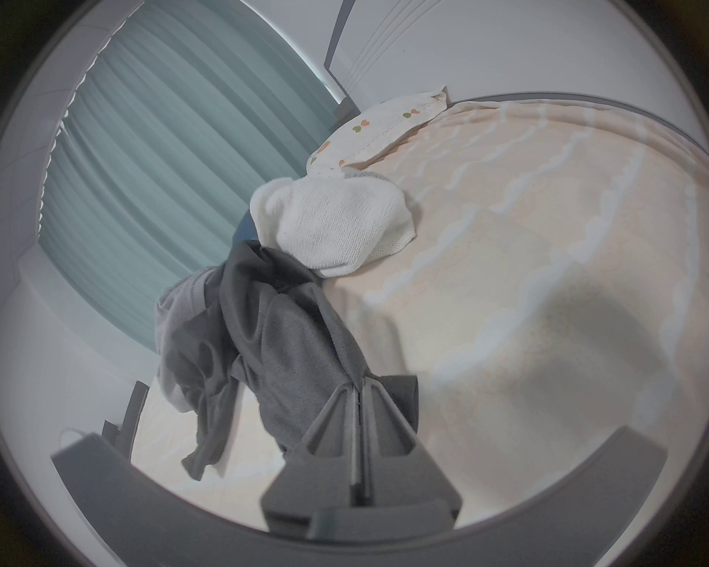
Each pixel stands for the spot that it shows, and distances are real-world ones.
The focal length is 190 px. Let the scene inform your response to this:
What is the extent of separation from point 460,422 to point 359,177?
0.21 m

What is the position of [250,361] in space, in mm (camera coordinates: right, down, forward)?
(-84, 63, 138)

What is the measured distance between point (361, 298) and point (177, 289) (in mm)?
285

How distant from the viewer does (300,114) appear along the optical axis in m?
0.98

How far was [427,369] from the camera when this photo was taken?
0.09m

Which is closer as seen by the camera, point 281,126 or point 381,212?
point 381,212

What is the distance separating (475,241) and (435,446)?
0.13 m

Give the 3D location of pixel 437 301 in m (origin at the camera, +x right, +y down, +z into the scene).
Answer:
(0.053, 0.011, 0.115)

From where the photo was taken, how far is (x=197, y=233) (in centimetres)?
119.3

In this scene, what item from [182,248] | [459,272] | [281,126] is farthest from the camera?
[182,248]

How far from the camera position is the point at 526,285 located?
0.270 ft

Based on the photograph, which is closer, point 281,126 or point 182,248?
point 281,126

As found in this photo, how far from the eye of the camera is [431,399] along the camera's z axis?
8.3 centimetres

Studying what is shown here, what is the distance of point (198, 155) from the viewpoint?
2.944 ft

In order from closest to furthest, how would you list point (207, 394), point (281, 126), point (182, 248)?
point (207, 394) < point (281, 126) < point (182, 248)

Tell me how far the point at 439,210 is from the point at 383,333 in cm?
12.4

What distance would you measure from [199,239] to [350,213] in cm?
163.3

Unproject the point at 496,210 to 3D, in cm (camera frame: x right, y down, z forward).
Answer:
(11.2, -5.7, 12.3)

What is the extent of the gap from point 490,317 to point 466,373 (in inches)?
1.27

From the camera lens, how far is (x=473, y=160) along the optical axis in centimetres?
18.2

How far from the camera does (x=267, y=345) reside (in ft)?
0.41

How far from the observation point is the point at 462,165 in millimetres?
189

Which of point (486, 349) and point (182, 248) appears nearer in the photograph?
point (486, 349)
